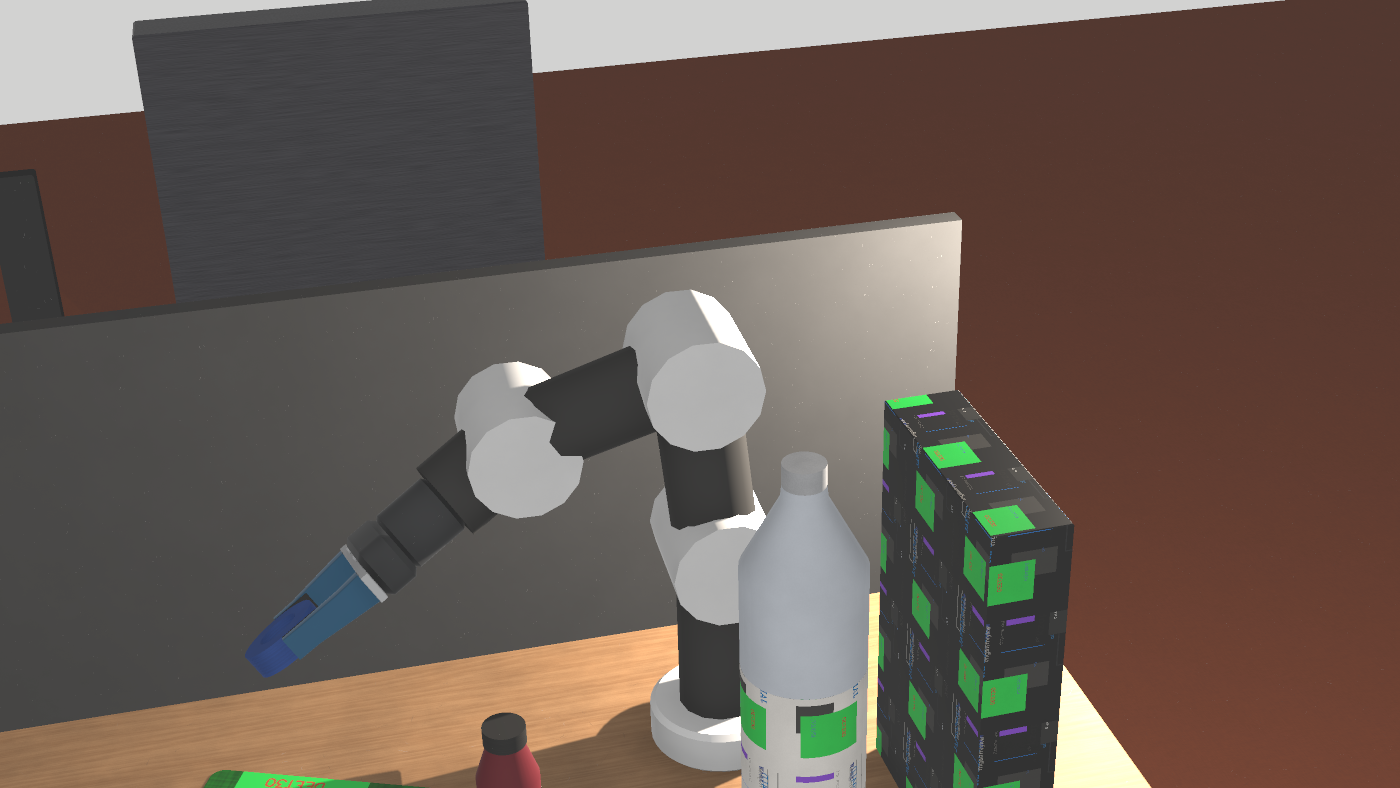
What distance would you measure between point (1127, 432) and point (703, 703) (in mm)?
2322

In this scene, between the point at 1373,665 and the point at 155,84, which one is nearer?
the point at 1373,665

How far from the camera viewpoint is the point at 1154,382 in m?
3.77

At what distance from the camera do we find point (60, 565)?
5.269 ft

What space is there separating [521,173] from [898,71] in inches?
86.56

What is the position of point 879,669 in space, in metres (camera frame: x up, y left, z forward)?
(-0.207, -0.135, 1.410)

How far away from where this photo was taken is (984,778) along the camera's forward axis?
123.2 centimetres

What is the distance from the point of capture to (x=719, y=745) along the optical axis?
1.41 m

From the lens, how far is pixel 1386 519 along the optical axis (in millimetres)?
3292

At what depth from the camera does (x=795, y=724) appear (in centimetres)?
125.8

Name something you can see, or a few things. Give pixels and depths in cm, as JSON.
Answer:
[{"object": "box", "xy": [967, 604], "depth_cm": 120.3}]

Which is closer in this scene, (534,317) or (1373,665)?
(534,317)

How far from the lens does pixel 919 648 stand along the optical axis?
4.299 feet

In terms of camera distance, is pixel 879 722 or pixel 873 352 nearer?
pixel 879 722

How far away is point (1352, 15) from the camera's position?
19.665ft

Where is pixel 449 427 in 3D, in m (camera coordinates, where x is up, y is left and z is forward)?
(-0.029, 0.218, 1.636)

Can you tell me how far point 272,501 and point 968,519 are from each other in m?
0.70

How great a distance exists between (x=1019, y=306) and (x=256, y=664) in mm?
2983
